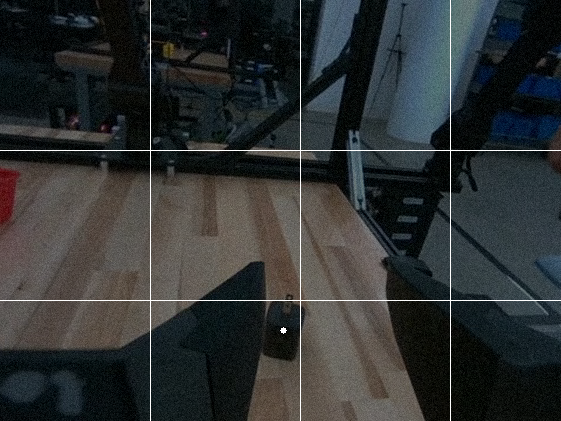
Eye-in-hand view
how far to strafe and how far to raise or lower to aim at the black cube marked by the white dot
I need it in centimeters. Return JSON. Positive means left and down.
{"left_cm": 2.0, "down_cm": 14.6}
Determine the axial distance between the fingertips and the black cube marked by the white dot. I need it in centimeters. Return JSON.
{"result_cm": 17.1}
